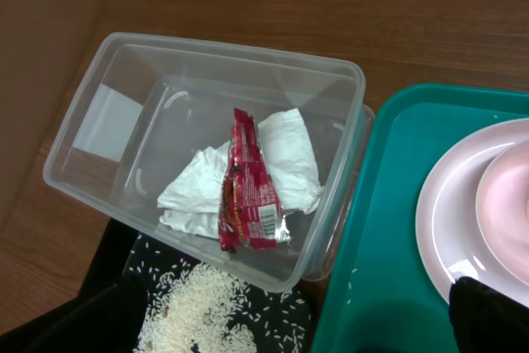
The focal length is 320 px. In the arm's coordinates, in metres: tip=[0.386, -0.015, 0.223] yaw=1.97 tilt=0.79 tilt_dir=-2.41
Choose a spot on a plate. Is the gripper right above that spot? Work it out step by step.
Plate: pixel (456, 256)
Where the gripper would land: (372, 276)
Gap right in the image ≈ 0.074 m
Gap up in the image ≈ 0.018 m
Image right, in the arm's axes = (cos(yaw), sin(yaw)) = (cos(1.97), sin(1.97)) = (-0.389, 0.921)
Image up, in the arm's axes = (-sin(yaw), cos(yaw)) = (-0.921, -0.389)
Move = gap right × image right + gap up × image up = 0.074 × (-0.389, 0.921) + 0.018 × (-0.921, -0.389) = (-0.045, 0.061) m
New position = tip + move = (0.386, -0.015) + (-0.045, 0.061) = (0.341, 0.046) m
Length of the move = √((-0.045)² + 0.061²) = 0.076 m
Lined up (within 0.02 m)? 0.076 ≥ 0.02, so no
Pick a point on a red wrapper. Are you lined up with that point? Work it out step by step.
Red wrapper: pixel (252, 226)
Where the gripper would land: (372, 276)
Gap right in the image ≈ -0.100 m
Gap up in the image ≈ 0.043 m
Image right, in the arm's axes = (cos(yaw), sin(yaw)) = (cos(1.97), sin(1.97)) = (-0.389, 0.921)
Image up, in the arm's axes = (-sin(yaw), cos(yaw)) = (-0.921, -0.389)
Move = gap right × image right + gap up × image up = -0.100 × (-0.389, 0.921) + 0.043 × (-0.921, -0.389) = (-0.001, -0.109) m
New position = tip + move = (0.386, -0.015) + (-0.001, -0.109) = (0.385, -0.124) m
Length of the move = √((-0.001)² + (-0.109)²) = 0.109 m
Lined up (within 0.02 m)? 0.109 ≥ 0.02, so no
